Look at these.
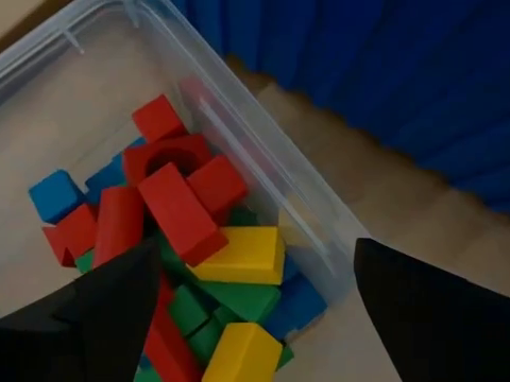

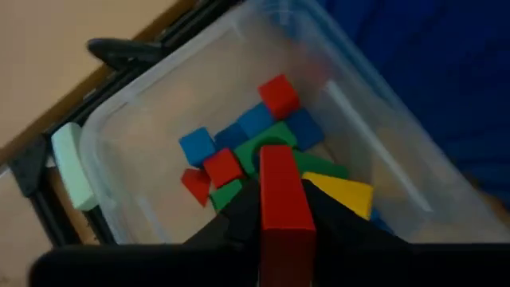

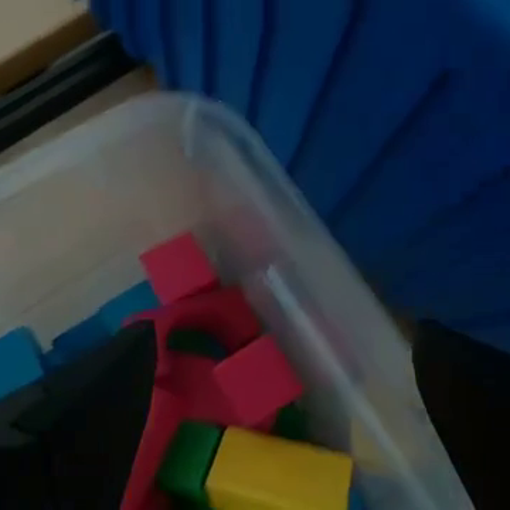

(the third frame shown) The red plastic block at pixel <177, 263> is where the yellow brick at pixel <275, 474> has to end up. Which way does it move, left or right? Left
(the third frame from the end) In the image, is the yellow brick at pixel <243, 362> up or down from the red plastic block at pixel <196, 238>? Down
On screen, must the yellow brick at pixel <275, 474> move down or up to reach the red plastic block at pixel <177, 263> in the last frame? Up
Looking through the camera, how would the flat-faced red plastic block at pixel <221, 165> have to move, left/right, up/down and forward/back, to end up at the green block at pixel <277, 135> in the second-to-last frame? Right by 54 mm, then up by 30 mm, then forward by 15 mm
